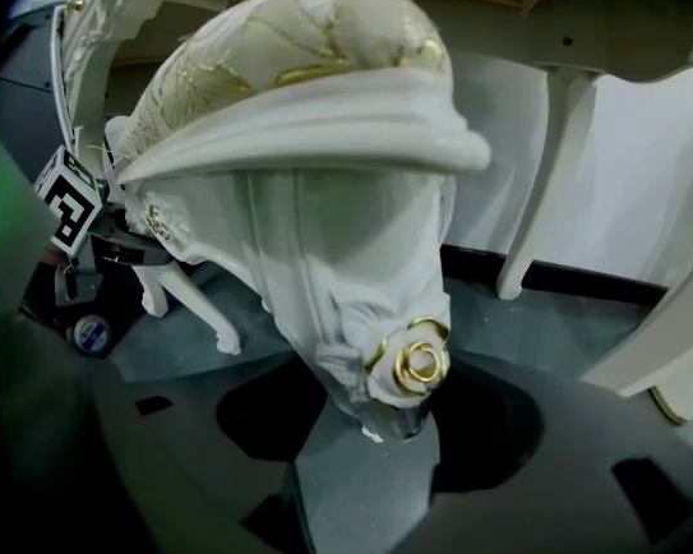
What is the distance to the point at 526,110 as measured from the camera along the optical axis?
185 millimetres

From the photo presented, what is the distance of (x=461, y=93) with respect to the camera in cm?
23.3

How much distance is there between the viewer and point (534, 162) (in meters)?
0.241

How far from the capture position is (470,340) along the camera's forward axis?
1.226 ft

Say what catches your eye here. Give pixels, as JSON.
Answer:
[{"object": "gold rose", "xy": [417, 363]}]

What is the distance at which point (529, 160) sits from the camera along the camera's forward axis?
245 millimetres
